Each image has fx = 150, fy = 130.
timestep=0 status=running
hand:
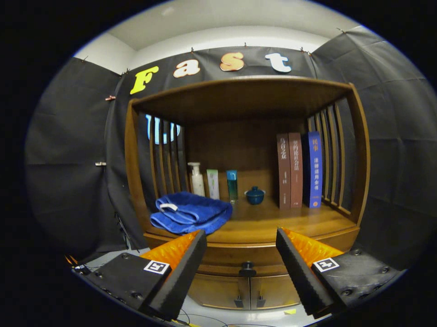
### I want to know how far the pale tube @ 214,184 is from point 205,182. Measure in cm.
8 cm

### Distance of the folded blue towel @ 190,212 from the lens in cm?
34 cm

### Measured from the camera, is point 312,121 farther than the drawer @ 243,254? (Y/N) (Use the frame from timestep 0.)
Y

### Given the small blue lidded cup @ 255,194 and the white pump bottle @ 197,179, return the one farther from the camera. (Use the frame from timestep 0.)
The white pump bottle

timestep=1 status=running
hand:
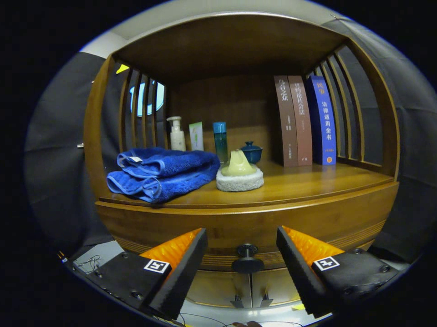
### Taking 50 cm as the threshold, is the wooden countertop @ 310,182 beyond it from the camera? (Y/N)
N

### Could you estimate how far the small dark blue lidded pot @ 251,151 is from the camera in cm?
38 cm

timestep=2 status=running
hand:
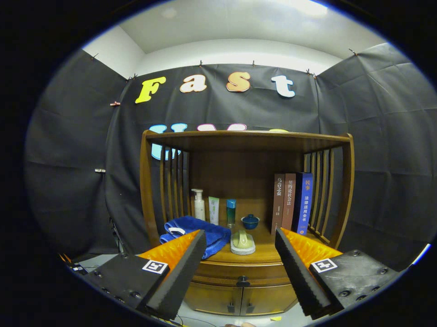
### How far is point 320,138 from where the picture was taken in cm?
30 cm

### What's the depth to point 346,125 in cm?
73 cm

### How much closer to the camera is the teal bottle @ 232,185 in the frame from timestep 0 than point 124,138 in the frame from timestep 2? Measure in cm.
60 cm

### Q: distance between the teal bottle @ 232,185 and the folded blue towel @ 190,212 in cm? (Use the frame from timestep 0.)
23 cm

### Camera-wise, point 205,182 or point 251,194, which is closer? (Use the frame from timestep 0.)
Point 251,194

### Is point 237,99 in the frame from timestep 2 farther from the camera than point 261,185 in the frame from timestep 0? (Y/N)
Y

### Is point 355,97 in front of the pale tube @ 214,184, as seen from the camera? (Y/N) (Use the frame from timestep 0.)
Y

